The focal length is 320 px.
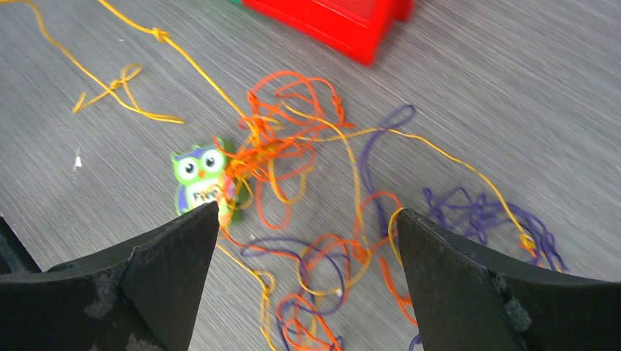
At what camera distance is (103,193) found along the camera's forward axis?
29.6 centimetres

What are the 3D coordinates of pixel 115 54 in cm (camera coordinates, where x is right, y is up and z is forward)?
(-19.5, 12.1, 31.1)

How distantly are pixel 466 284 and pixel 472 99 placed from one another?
186mm

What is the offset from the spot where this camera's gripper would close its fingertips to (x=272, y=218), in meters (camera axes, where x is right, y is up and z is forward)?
(-0.029, -0.017, 0.105)

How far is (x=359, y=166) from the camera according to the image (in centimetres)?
24.4

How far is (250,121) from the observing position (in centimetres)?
26.8

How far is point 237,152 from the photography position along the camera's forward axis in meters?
0.267

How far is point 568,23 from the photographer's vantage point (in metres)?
0.221

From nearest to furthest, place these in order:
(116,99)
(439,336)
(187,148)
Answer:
(439,336), (187,148), (116,99)

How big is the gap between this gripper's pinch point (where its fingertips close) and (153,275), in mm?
74

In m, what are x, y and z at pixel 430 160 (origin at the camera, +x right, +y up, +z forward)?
(0.087, 0.012, 0.232)

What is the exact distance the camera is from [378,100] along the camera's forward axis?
0.806 ft

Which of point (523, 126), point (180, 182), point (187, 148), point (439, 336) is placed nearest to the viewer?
point (439, 336)

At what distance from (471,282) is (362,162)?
16.8 cm

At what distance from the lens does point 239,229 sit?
0.260m

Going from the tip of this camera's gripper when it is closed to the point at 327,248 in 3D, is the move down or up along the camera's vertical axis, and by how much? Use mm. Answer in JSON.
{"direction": "down", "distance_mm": 38}

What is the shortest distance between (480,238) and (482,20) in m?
0.161

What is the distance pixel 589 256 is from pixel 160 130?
1.125 ft

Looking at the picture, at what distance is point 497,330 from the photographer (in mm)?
69

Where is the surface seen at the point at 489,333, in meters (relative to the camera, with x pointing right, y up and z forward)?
(0.041, -0.036, 0.072)

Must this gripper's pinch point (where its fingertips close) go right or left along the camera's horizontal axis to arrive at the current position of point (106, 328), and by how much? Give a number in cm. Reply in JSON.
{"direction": "left", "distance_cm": 4.2}

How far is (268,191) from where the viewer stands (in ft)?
0.847

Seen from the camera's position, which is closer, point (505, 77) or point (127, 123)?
point (505, 77)

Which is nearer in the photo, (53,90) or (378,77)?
(378,77)

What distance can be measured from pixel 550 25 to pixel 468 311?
0.782 ft

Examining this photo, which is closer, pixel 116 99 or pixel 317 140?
pixel 317 140
